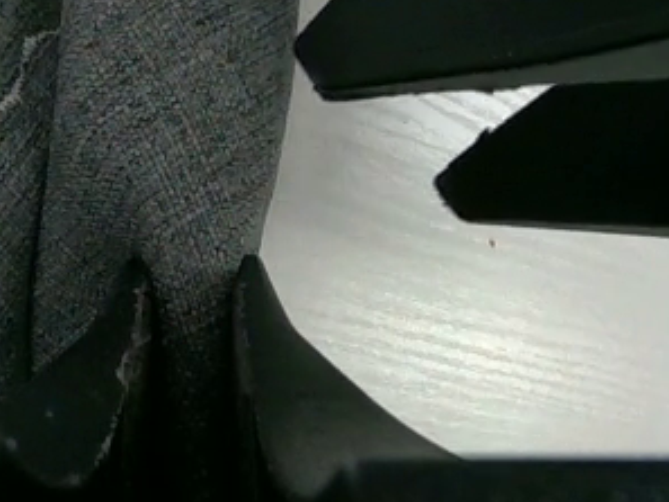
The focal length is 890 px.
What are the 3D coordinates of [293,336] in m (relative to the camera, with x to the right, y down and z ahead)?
(-0.005, 0.010, 0.111)

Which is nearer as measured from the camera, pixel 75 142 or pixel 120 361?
pixel 120 361

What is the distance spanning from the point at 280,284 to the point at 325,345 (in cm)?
1.8

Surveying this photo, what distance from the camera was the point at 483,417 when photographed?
228 mm

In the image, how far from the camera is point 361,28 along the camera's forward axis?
12.8 cm

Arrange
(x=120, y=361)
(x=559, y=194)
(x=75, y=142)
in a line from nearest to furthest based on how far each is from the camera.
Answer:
1. (x=120, y=361)
2. (x=75, y=142)
3. (x=559, y=194)

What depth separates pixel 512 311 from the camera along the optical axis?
0.240m

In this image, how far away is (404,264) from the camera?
8.50 inches

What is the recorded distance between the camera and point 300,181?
7.74 inches

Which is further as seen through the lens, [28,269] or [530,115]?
[530,115]

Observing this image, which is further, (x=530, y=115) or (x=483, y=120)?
(x=483, y=120)

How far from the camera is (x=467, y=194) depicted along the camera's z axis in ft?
0.607

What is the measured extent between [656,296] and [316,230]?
0.134 meters

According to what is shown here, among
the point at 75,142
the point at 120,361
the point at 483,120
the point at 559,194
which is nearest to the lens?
the point at 120,361

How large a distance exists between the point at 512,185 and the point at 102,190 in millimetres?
84

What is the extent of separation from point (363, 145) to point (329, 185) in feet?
0.049

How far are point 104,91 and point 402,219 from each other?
99mm

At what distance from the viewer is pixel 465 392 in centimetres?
22.5

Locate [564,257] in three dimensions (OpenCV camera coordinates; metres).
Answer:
(0.063, 0.001, 0.258)

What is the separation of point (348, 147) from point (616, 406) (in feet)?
0.380

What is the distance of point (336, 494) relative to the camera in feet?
0.137

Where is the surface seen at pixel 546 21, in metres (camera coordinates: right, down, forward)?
(0.026, -0.028, 0.111)

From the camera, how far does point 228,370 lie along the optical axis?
0.130 metres
